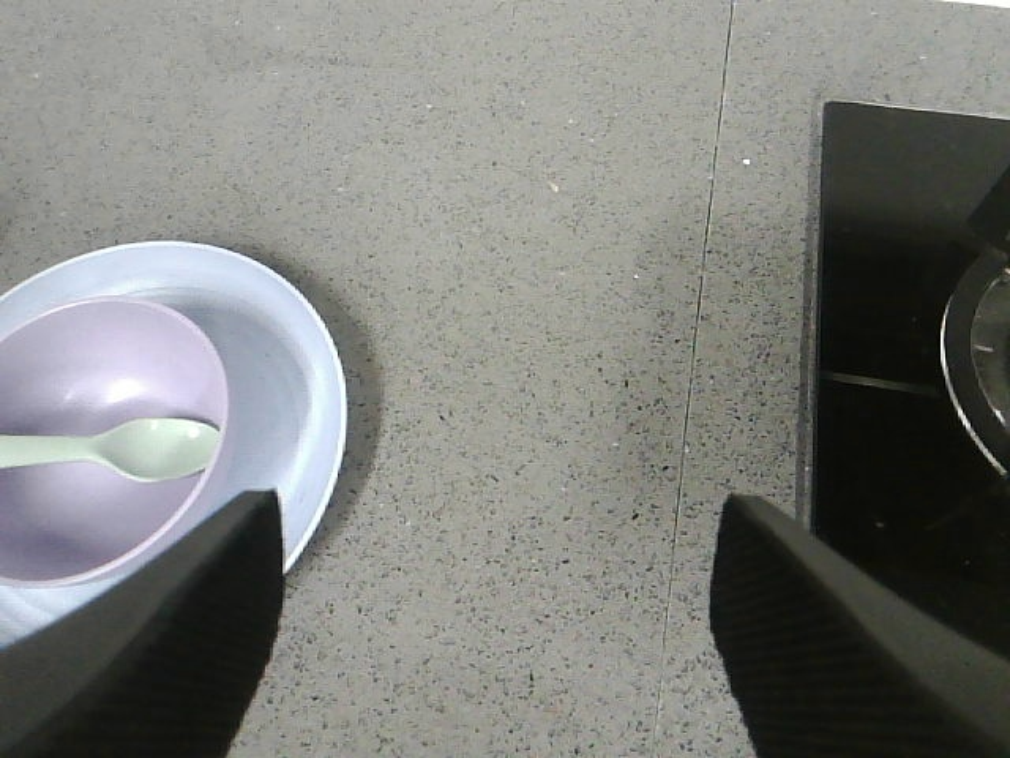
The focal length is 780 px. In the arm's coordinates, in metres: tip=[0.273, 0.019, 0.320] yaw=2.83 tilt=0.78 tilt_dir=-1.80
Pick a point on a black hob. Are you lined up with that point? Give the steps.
Black hob: at (908, 316)
Where the gripper would land if lowered vertically: (537, 646)
Offset right in the picture ≈ 0.194 m
Offset up in the picture ≈ 0.163 m
Picture right, in the arm's axes = (cos(yaw), sin(yaw)) = (cos(2.83), sin(2.83)) = (-0.952, 0.307)
Picture up, in the arm's axes = (-sin(yaw), cos(yaw)) = (-0.307, -0.952)
Move = offset right × picture right + offset up × picture up = 0.194 × (-0.952, 0.307) + 0.163 × (-0.307, -0.952) = (-0.235, -0.096) m
New position = tip + move = (0.273, 0.019) + (-0.235, -0.096) = (0.038, -0.077) m
Length of the move = √((-0.235)² + (-0.096)²) = 0.254 m
Lined up (within 0.02 m)? 0.254 ≥ 0.02, so no
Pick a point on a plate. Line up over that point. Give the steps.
Plate: at (300, 379)
Where the gripper would land if lowered vertically: (537, 646)
Offset right in the picture ≈ -0.120 m
Offset up in the picture ≈ 0.126 m
Picture right, in the arm's axes = (cos(yaw), sin(yaw)) = (cos(2.83), sin(2.83)) = (-0.952, 0.307)
Picture up, in the arm's axes = (-sin(yaw), cos(yaw)) = (-0.307, -0.952)
Move = offset right × picture right + offset up × picture up = -0.120 × (-0.952, 0.307) + 0.126 × (-0.307, -0.952) = (0.076, -0.157) m
New position = tip + move = (0.273, 0.019) + (0.076, -0.157) = (0.349, -0.138) m
Length of the move = √(0.076² + (-0.157)²) = 0.174 m
Lined up before the move (within 0.02 m)? 0.174 ≥ 0.02, so no
